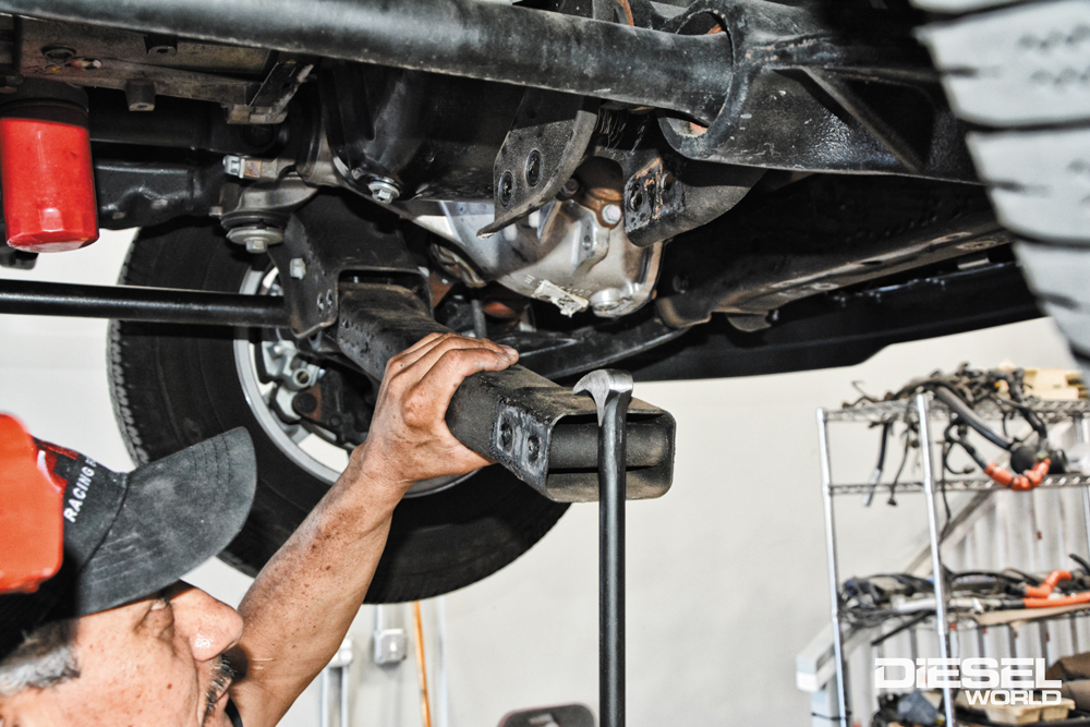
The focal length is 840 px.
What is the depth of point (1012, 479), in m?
3.109
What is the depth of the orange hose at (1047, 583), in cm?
336.3
